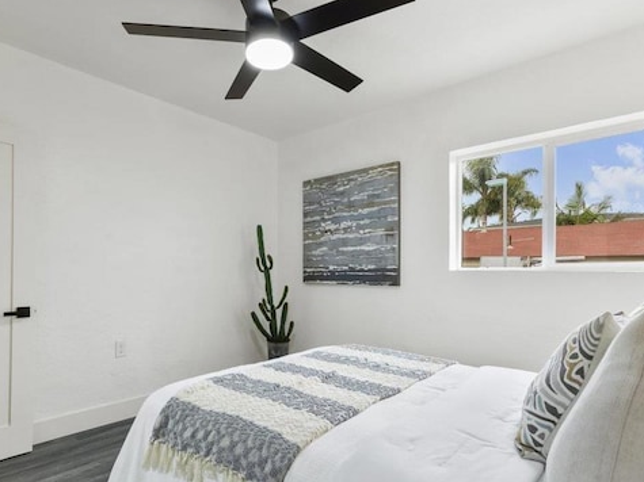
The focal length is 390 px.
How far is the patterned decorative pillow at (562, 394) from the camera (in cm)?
100.5
